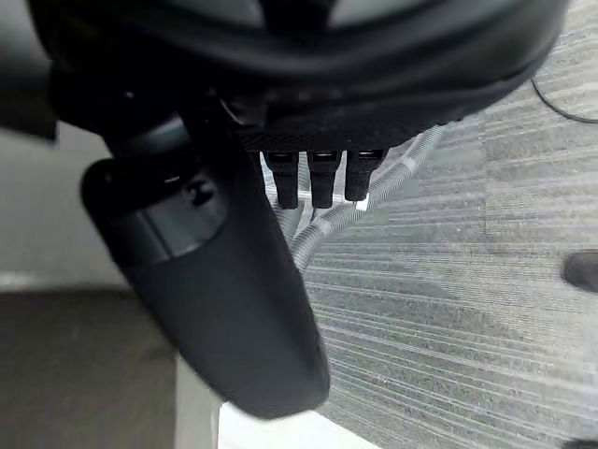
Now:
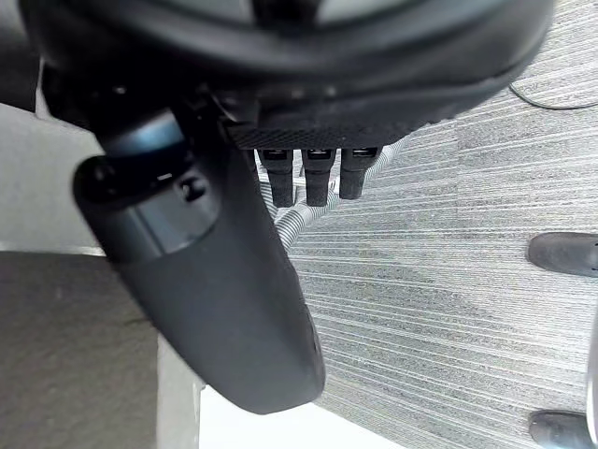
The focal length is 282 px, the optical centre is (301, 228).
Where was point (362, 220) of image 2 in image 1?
[382, 233]
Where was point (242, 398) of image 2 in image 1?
on the gripper
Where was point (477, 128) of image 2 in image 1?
[507, 141]
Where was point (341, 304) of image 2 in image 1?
[360, 318]
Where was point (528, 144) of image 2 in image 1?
[563, 159]
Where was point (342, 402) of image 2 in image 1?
[360, 421]
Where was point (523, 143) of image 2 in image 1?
[558, 158]
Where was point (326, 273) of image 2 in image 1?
[345, 286]
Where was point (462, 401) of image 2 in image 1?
[490, 427]
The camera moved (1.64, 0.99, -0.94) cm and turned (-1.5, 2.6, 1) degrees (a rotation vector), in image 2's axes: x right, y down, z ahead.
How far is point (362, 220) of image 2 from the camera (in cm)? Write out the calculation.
In image 1: (382, 233)
Lens distortion: small
With the camera's turn undone = (382, 233) rotated by (1.5, -2.6, -1) degrees = (368, 224)
Parallax in x = 368 − 362 = 6 px, too small to triangulate
Depth by eye ≈ 70.7 cm
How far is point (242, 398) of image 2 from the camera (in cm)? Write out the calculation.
In image 1: it moves with the camera, so can't triangulate
Depth by eye ≈ 7.8 cm
